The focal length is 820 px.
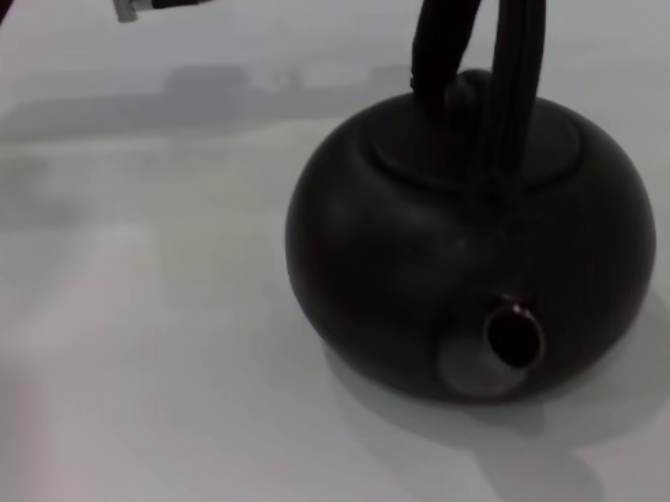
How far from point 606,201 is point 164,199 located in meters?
0.23

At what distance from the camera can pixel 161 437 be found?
293 millimetres

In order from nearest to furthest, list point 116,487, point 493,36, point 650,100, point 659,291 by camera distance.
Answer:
point 116,487 → point 659,291 → point 650,100 → point 493,36

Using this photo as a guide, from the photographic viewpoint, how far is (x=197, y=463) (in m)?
0.28

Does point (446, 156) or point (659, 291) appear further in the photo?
point (659, 291)

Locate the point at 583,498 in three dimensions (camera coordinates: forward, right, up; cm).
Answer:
(26.3, 7.9, -7.9)

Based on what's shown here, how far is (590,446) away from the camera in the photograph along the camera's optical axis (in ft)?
0.92

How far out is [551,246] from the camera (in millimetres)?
246

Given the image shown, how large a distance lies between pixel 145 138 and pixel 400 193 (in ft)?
0.81

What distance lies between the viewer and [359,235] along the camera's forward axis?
0.26 m

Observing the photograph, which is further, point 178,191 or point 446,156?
point 178,191

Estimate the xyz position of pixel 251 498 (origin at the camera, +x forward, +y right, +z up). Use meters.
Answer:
(0.270, -0.026, -0.079)

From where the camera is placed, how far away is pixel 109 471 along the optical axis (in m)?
0.28

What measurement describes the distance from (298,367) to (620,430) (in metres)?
0.12

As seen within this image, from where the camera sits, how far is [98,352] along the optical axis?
1.081ft

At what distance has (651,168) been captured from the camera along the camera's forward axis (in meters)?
0.42

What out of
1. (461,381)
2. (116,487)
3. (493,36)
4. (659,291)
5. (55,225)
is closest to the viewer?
(461,381)

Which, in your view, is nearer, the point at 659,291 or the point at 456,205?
the point at 456,205

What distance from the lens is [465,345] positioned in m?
0.22

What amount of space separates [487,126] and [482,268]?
42mm

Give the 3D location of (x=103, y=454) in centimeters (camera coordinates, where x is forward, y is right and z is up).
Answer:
(28.8, -7.8, -6.9)

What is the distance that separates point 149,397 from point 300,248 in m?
0.08
